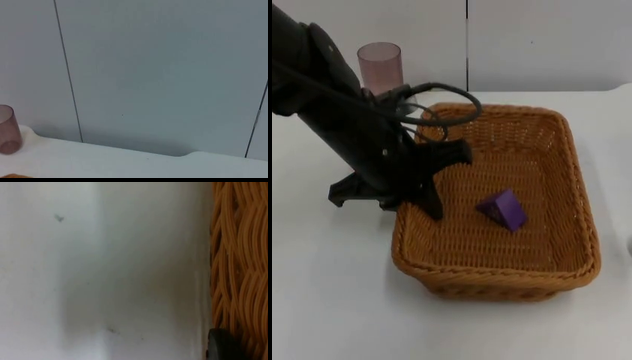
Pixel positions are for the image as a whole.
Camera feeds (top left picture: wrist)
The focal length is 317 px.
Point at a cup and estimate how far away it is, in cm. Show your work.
Location: (9, 130)
Endpoints: (11, 107), (11, 153)
Size in pixels = 153 - 107 = 46 px
Actual size ≈ 10.7 cm
Distance from the camera = focal length × actual size / size in pixels = 317 × 10.7 / 46 = 73.7 cm
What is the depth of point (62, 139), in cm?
81.5
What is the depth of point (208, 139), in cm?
72.9
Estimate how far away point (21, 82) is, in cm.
70.9
